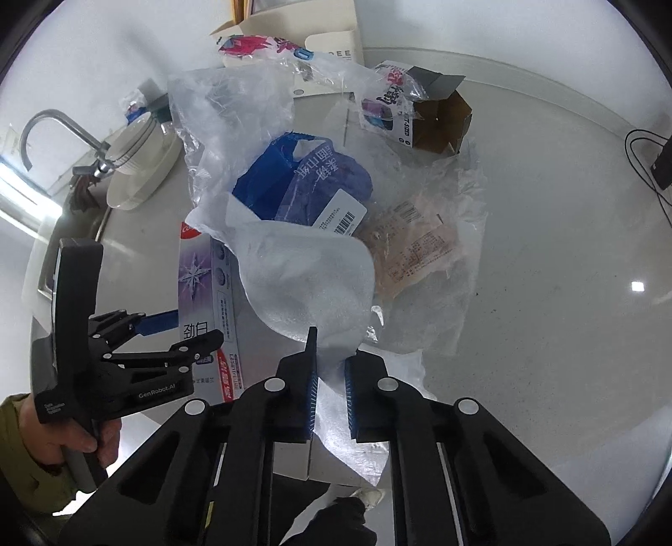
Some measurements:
Under 490 mm from the camera, pixel (x=189, y=292)? Yes or no? Yes
Camera-to-box at (x=198, y=273) range? Tell me briefly. 230 mm.
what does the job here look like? clearing packaging off a counter
Could you tell me how far apart the box at (x=198, y=273) and the pinkish wrapper at (x=416, y=256) really are? Tell me briefly. Looks like 212 mm.
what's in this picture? a black gripper holds a thin white sheet over a pale counter cluttered with plastic packaging and boxes, while a person's hand holds another gripper near a sink on the left.
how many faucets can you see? just one
Who is nearer to the camera, the pinkish wrapper at (x=416, y=256) or the white foam sheet at (x=307, y=277)? Tell me briefly. The white foam sheet is closer to the camera.
